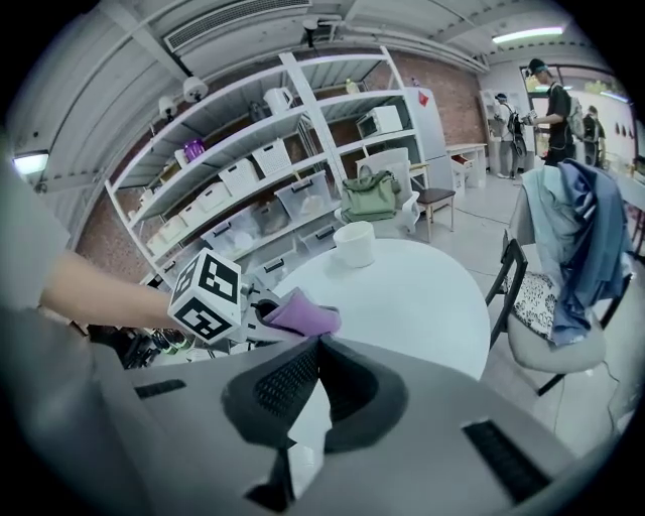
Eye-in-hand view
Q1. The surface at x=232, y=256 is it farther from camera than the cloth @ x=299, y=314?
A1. yes

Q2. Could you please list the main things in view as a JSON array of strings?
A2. ["gripper", "cube with printed markers", "arm", "soft-looking purple object", "round table", "white cup-shaped container", "handbag", "shelving unit", "storage bins", "chairs", "garments", "people", "ceiling lights"]

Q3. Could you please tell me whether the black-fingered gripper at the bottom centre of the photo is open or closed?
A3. It looks closed, with the tips of its two black fingers together.

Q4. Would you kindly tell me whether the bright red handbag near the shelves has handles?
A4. The handbag is actually green rather than red, and it does have handles.

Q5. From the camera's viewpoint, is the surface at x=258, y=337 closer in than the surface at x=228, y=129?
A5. yes

